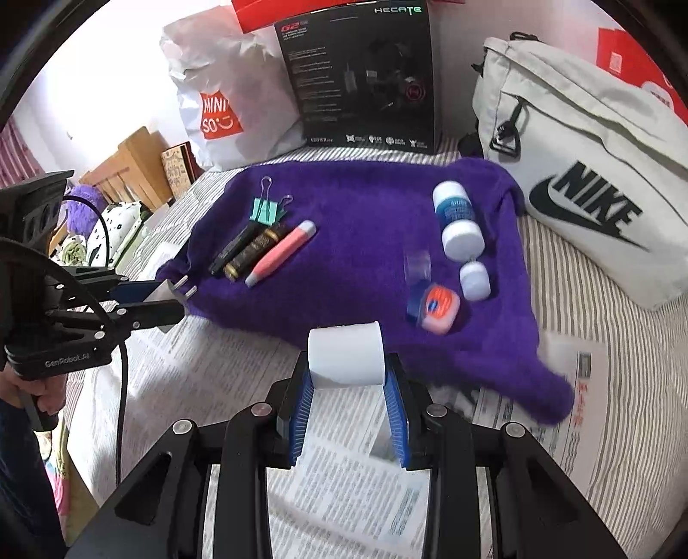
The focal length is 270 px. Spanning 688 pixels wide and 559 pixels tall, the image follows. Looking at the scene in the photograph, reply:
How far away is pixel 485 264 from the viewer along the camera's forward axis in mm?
211

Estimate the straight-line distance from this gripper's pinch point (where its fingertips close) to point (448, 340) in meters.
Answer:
0.09

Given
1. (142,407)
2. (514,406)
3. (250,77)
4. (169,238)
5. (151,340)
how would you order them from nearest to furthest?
(514,406)
(142,407)
(151,340)
(250,77)
(169,238)

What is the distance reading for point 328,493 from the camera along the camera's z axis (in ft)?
0.45

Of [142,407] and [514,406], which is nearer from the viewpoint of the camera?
[514,406]

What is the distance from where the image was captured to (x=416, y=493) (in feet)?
0.42

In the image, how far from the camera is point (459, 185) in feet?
0.75

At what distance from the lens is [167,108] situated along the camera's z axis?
0.50 metres

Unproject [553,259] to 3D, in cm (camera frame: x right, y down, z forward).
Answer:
(20.4, -3.2, 20.7)

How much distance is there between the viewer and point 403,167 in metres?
0.26

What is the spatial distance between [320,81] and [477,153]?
9.75 inches

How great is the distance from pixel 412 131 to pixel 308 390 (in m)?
0.36

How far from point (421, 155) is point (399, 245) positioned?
0.19 m

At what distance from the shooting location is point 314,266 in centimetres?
24.2

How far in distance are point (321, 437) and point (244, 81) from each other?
16.63 inches

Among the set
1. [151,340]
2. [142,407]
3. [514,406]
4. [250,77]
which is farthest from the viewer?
[250,77]

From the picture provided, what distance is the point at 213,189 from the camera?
0.39m

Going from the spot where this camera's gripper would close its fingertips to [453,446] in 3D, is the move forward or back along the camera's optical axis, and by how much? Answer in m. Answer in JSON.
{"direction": "back", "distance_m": 0.069}

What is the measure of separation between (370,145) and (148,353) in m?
0.41

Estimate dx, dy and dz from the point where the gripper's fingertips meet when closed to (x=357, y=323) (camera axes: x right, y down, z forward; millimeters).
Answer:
(5, -12, 73)

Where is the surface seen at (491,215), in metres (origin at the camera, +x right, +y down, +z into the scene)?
(0.140, -0.076, 0.227)

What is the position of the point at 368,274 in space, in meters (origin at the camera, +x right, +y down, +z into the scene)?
(0.016, -0.015, 0.226)

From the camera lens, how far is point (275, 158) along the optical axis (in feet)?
1.31

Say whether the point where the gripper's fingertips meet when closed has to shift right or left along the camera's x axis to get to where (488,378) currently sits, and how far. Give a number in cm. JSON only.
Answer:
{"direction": "right", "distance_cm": 8.4}

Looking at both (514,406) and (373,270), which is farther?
(373,270)

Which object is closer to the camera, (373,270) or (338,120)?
(373,270)

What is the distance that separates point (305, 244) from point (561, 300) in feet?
0.83
